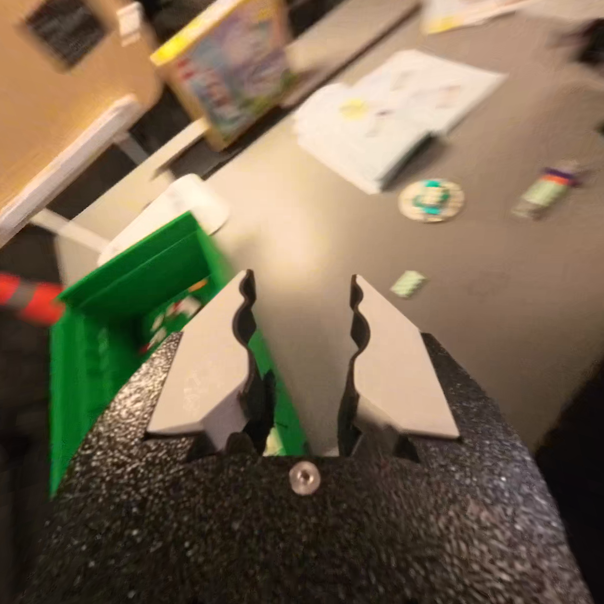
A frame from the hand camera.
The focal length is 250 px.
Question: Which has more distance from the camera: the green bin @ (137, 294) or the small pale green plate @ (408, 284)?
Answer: I'd go with the green bin.

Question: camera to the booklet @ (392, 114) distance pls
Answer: The depth is 13.6 inches.

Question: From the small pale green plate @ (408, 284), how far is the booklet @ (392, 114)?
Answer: About 9.5 inches.

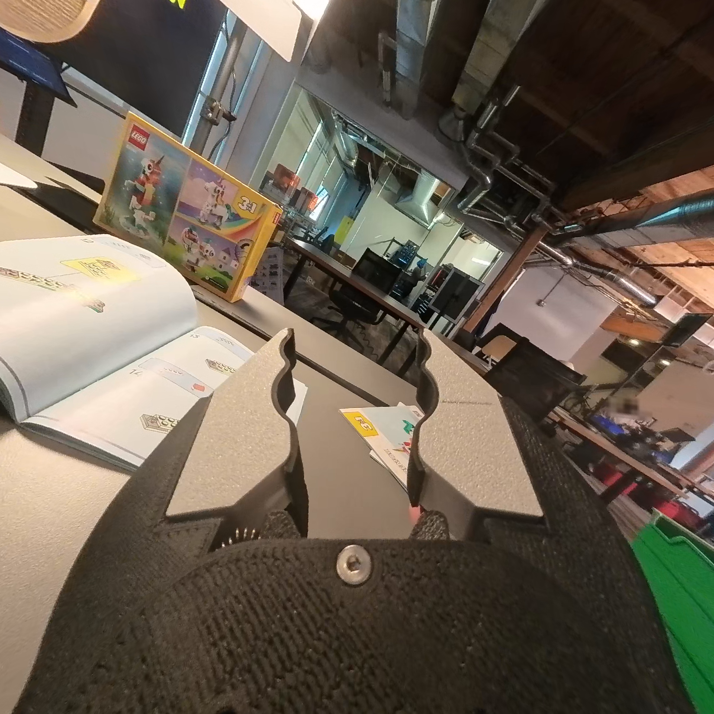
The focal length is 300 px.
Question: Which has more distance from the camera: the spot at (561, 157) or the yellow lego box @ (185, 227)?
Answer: I'd go with the spot at (561, 157).

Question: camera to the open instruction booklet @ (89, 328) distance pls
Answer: The depth is 7.1 inches.

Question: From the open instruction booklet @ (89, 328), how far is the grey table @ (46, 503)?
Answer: About 4.0 inches.

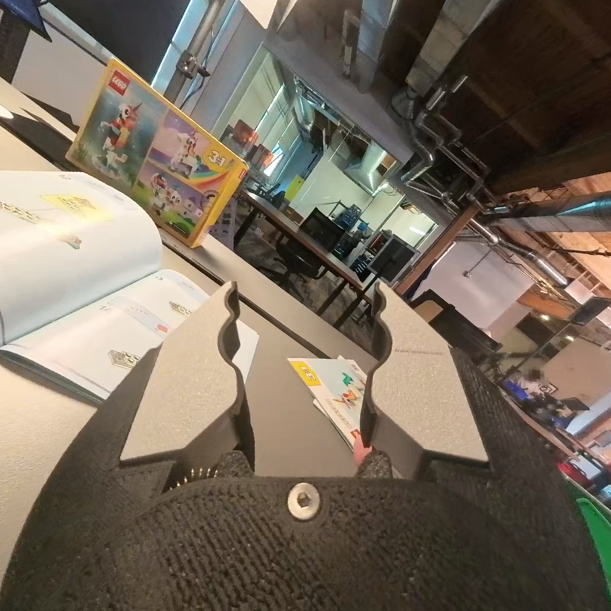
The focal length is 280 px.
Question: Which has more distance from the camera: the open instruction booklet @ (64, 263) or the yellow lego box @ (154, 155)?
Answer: I'd go with the yellow lego box.

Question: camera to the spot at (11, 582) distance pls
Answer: The depth is 1.7 inches.

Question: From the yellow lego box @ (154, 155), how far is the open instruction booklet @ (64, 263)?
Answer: About 10.5 inches.

